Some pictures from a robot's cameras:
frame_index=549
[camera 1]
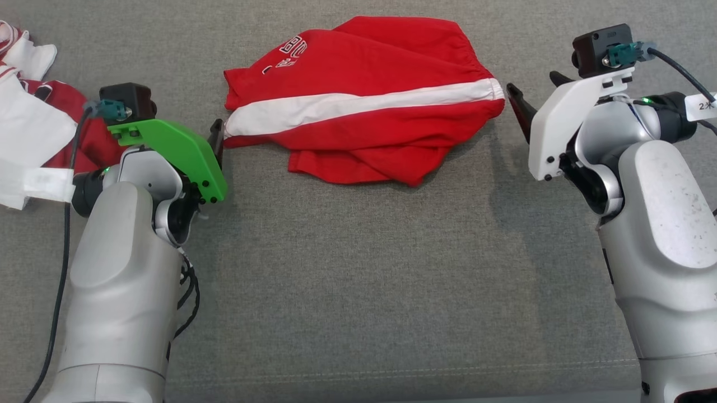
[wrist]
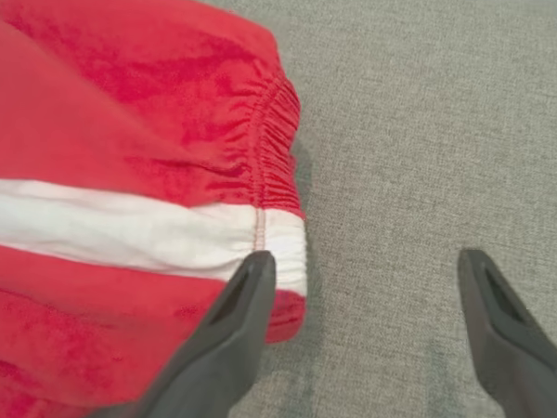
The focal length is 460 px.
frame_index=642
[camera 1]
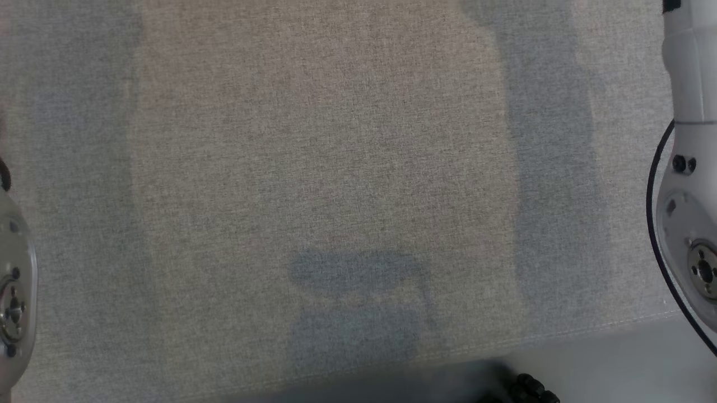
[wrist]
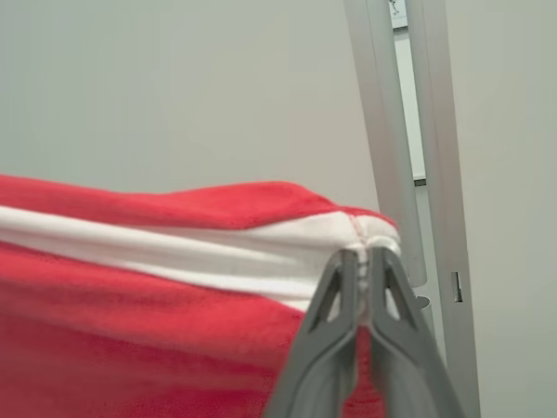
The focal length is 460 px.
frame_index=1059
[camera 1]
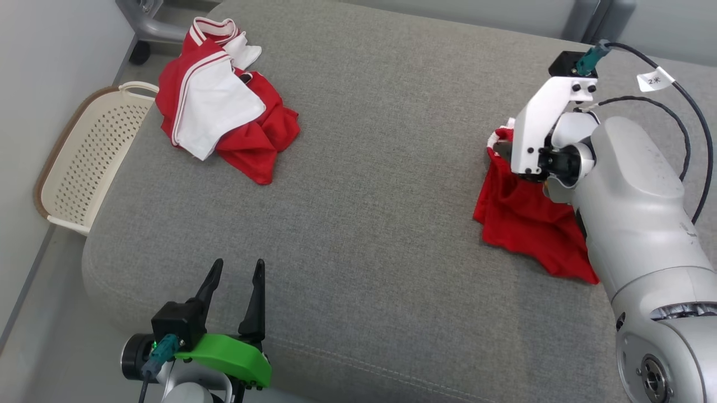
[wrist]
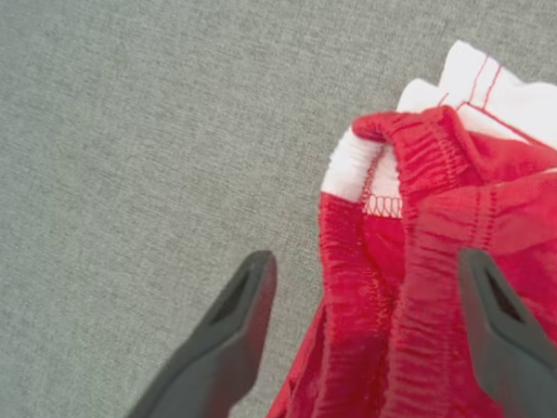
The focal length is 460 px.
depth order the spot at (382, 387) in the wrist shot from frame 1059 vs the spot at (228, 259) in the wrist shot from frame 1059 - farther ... The spot at (228, 259) in the wrist shot from frame 1059.
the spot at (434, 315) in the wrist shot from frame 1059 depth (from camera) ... 11.6 centimetres.
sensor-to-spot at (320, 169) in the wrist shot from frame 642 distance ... 45.8 centimetres.
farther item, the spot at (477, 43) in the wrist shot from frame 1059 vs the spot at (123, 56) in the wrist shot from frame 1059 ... The spot at (123, 56) in the wrist shot from frame 1059.
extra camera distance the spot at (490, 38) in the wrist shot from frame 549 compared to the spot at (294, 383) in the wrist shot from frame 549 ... 7.6 centimetres.
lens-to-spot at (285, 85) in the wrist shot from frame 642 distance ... 44.4 centimetres.
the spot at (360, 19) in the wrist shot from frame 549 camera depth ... 25.9 centimetres.
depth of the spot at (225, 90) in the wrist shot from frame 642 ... 46.4 centimetres.
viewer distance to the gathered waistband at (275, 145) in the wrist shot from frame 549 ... 15.3 centimetres.
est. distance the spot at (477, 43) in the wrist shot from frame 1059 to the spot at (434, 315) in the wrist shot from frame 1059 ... 9.8 centimetres.
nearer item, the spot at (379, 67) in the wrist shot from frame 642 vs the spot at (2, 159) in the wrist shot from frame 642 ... The spot at (379, 67) in the wrist shot from frame 642.
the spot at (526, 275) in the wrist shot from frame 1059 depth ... 11.5 centimetres.
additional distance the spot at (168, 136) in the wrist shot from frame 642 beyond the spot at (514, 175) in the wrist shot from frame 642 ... 9.8 centimetres.
